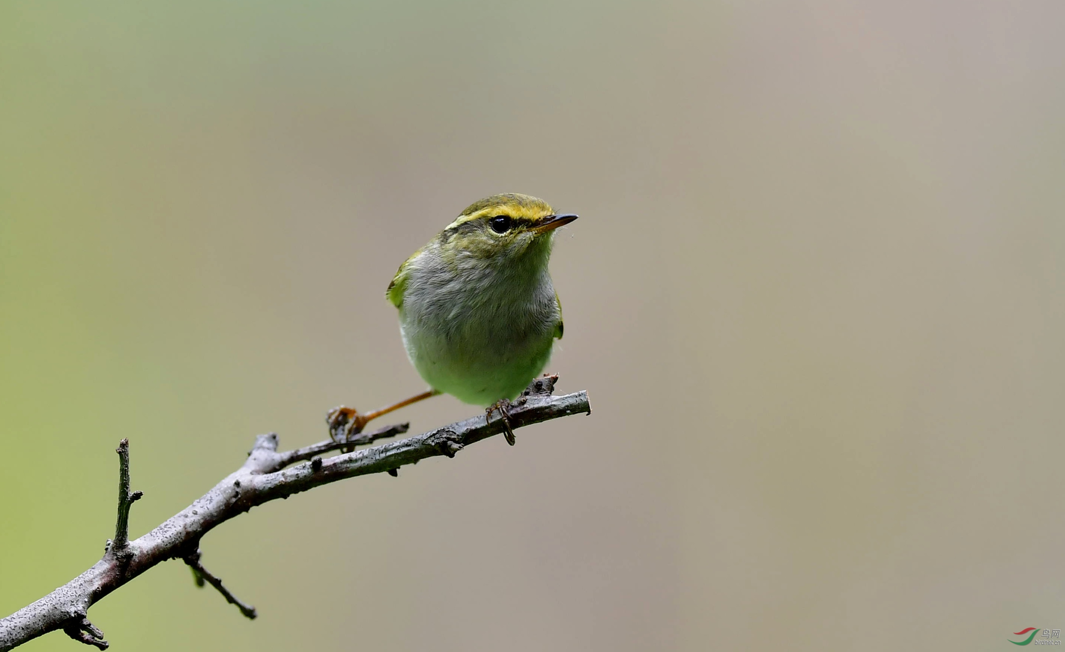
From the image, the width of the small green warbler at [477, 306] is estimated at 3.5 cm.
